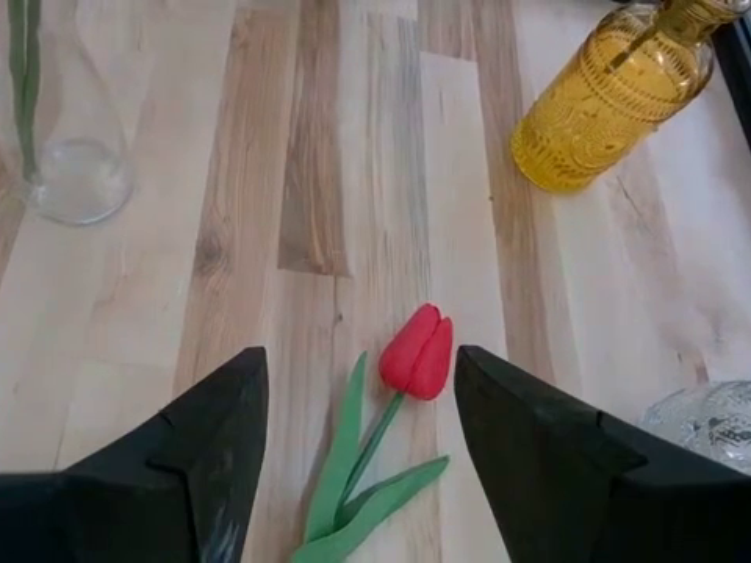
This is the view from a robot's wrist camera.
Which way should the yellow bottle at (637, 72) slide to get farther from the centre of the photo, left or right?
right
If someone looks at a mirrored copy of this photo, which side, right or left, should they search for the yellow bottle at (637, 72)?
left
